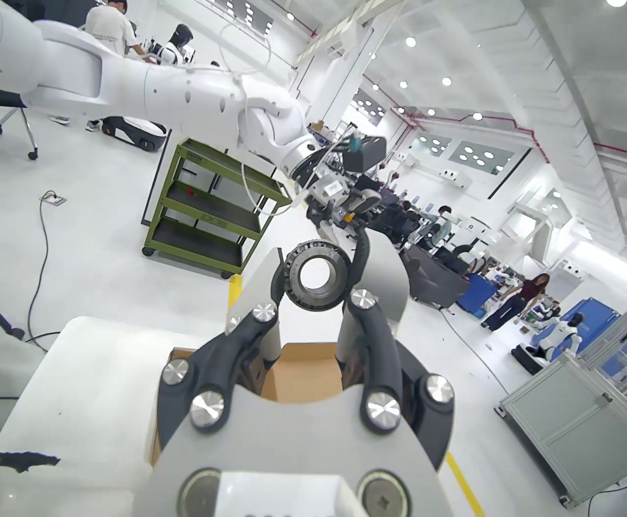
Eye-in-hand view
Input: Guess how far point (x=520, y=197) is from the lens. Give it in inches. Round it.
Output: Somewhere near 207 in.
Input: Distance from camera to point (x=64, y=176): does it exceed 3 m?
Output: no
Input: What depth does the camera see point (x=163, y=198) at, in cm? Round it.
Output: Its depth is about 128 cm.
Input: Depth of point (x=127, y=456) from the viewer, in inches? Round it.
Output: Its depth is about 13 in.
